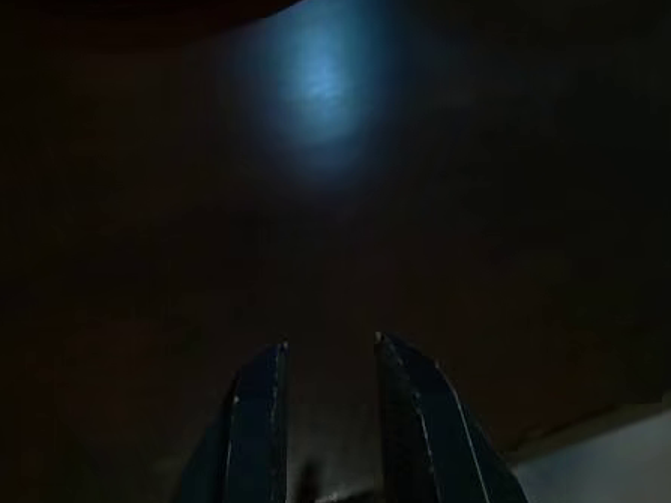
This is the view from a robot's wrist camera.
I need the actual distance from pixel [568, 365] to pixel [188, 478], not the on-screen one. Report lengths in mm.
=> Approximately 118 mm.
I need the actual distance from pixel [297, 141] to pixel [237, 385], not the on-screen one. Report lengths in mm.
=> Approximately 140 mm.
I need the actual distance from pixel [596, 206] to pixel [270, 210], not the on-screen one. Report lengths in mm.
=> Approximately 99 mm.
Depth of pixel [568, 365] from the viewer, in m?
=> Approximately 0.162 m.
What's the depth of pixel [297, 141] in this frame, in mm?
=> The camera is 210 mm from pixel [297, 141].
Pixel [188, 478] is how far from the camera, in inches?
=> Pixel [188, 478] sits about 2.9 in away.
